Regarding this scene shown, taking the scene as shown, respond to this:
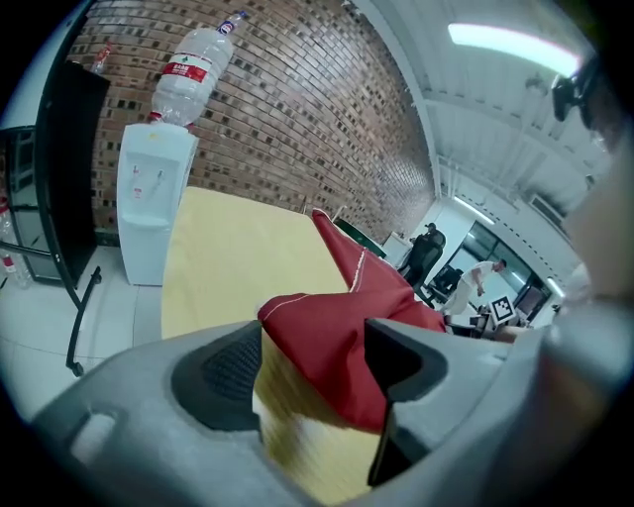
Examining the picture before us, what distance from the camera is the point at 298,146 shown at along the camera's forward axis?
1.017 meters

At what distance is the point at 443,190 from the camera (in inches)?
130.75

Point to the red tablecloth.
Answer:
(337, 326)

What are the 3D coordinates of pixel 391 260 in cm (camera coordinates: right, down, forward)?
(174.2, 28.7, 327.0)

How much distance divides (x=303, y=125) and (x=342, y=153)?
0.483 m

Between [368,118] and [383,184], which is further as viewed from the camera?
[383,184]

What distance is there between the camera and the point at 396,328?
0.221ft

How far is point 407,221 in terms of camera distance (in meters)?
3.449

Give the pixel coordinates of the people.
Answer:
(469,279)

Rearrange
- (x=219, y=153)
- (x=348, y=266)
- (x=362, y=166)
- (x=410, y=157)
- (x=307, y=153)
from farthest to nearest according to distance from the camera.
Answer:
(x=410, y=157) > (x=362, y=166) > (x=307, y=153) > (x=219, y=153) > (x=348, y=266)

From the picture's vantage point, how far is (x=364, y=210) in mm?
2041

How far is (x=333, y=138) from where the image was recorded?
1114 mm

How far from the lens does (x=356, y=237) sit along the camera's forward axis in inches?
61.20

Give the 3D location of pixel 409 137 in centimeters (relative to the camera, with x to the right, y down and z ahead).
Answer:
(128.2, -154.9, 159.0)

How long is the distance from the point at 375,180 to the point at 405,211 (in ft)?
5.522

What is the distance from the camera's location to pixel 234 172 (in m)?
0.887

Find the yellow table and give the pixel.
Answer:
(307, 447)

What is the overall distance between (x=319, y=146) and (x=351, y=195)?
747 mm

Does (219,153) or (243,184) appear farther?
(243,184)

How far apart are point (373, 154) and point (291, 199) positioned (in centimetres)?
109.0
